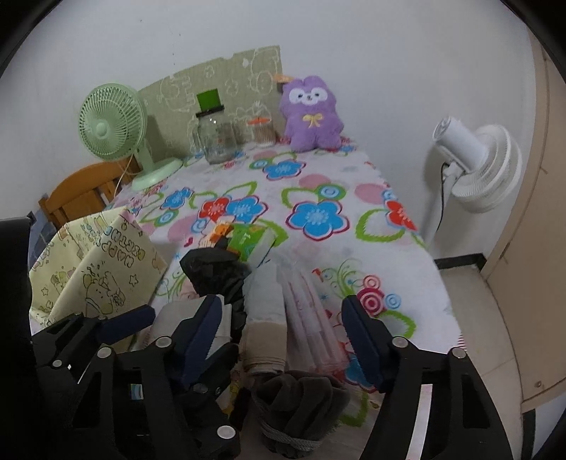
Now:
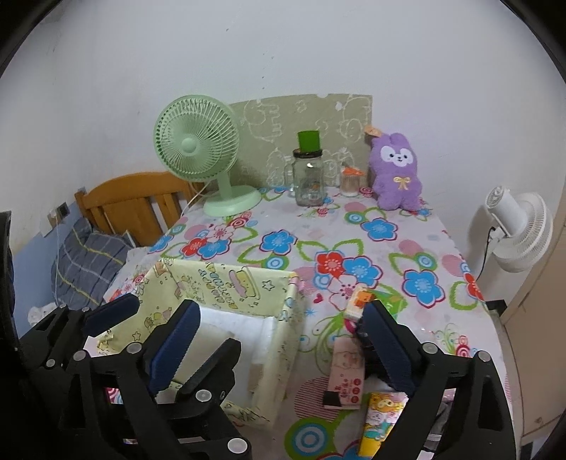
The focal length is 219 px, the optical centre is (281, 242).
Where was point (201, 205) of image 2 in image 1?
[131, 183]
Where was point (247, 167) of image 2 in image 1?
[171, 140]
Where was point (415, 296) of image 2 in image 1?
[301, 228]
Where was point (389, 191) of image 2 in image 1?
[298, 131]
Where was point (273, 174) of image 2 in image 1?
[194, 142]
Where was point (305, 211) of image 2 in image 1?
[213, 168]
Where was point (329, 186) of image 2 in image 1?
[248, 142]
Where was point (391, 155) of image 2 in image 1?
[299, 95]
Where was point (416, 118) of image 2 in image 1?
[332, 58]
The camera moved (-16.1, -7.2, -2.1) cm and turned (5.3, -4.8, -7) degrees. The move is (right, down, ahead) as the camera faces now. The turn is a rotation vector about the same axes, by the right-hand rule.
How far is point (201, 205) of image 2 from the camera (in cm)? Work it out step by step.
Same point in image 1: (131, 183)
Lens distortion: too large to triangulate
Estimated depth ≈ 64.7 cm
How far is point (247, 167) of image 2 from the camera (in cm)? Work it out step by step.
Same point in image 1: (171, 140)
Lens distortion: too large to triangulate
Estimated depth ≈ 67.1 cm
